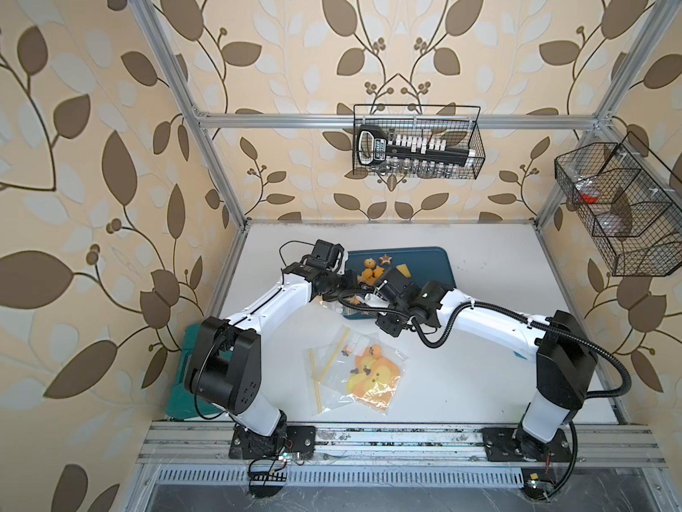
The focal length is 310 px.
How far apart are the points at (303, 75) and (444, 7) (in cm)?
38.9
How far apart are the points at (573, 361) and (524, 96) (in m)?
0.74
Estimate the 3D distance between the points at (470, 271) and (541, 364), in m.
0.65
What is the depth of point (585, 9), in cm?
74.2
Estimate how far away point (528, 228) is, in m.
1.22
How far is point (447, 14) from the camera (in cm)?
74.8
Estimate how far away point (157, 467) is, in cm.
72.7
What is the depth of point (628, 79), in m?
0.83
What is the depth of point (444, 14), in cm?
74.9
